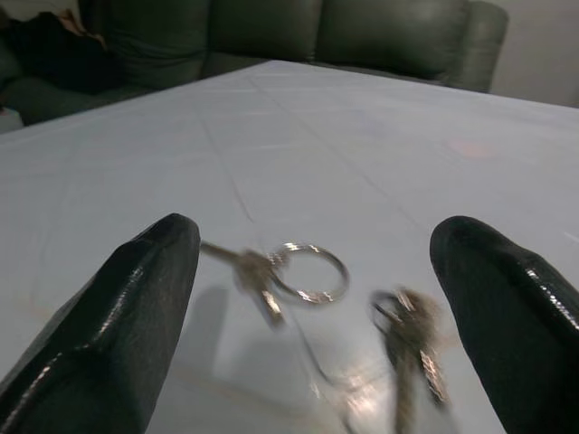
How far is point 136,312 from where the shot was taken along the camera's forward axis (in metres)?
0.062

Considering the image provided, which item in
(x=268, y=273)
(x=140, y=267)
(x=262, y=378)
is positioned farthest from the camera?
(x=268, y=273)

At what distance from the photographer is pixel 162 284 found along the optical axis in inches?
2.88

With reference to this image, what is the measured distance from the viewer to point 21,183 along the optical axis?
0.787ft

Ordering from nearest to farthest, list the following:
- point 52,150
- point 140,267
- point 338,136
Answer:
point 140,267, point 52,150, point 338,136

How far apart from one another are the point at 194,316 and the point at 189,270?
0.073 meters

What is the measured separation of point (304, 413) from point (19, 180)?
236 millimetres

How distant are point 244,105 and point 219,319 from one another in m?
0.358

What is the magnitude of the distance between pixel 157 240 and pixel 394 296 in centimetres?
13.7

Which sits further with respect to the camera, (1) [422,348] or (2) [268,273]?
(2) [268,273]

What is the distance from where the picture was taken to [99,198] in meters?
0.234

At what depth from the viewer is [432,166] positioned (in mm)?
348

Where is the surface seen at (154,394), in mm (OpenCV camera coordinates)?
(-26, 36, 71)

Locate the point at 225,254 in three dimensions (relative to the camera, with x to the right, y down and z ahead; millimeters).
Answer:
(-33, 23, 196)

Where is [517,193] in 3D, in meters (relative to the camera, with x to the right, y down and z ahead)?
(0.199, -0.015, 0.313)

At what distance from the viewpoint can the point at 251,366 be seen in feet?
0.470

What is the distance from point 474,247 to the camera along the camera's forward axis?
0.274ft

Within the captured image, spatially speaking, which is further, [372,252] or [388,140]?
[388,140]

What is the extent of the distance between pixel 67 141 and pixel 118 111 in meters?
0.099

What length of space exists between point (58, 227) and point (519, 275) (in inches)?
8.60

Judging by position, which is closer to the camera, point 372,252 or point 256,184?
point 372,252

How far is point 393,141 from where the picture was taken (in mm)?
400

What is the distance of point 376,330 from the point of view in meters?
0.164
